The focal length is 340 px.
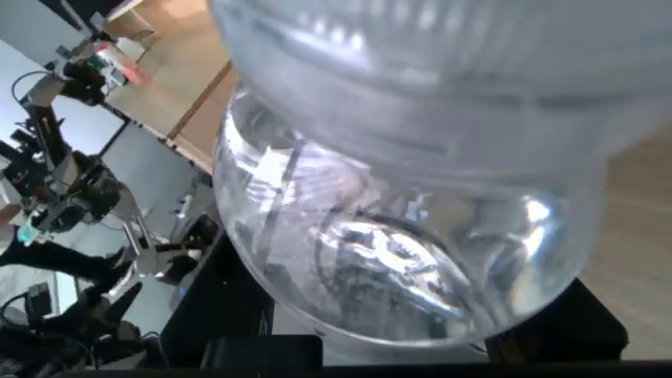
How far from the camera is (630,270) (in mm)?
405

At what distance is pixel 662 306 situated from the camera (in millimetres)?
374

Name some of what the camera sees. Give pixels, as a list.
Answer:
- bottle (410,179)

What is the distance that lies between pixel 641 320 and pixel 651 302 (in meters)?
0.024

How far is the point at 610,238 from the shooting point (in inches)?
17.08

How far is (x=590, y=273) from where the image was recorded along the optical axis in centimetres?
42.6

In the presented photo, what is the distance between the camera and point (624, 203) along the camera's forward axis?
446 mm

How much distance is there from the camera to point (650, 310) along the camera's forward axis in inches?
14.85

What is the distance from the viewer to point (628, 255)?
41.4 cm

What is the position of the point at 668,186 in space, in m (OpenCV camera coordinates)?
(0.422, 0.001, 0.428)

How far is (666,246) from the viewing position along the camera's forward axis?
399 millimetres

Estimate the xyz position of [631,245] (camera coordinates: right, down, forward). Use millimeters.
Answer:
(367, 74, 418)
